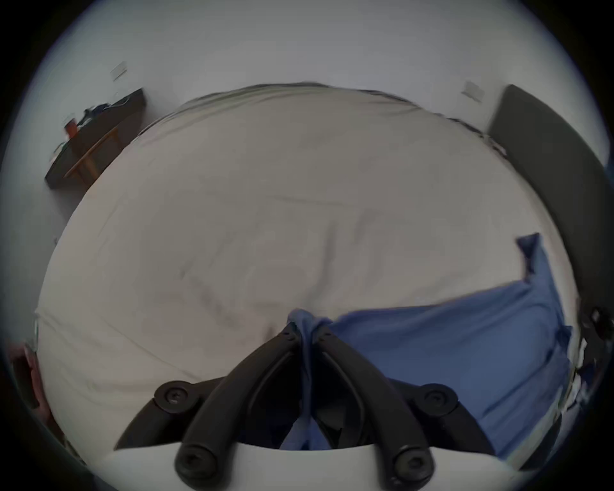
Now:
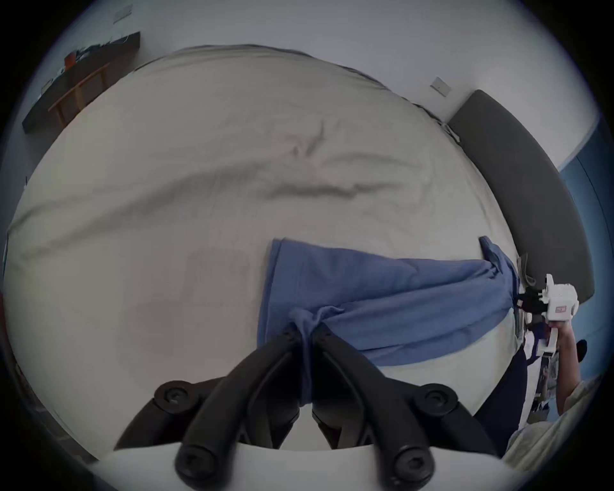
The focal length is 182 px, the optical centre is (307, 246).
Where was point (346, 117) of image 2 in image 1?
[369, 205]
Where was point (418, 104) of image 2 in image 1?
[454, 118]
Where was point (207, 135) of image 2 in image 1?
[158, 318]
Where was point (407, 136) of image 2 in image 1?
[461, 193]
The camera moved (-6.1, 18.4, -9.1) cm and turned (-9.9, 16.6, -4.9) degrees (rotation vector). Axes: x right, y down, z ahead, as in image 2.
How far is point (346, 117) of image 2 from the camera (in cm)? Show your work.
Match in image 1: (369, 205)
Lens distortion: too large to triangulate
Estimated depth ≈ 31.5 cm
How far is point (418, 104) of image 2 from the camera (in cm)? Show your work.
Match in image 1: (454, 118)
Lens distortion: too large to triangulate
Estimated depth ≈ 87.1 cm
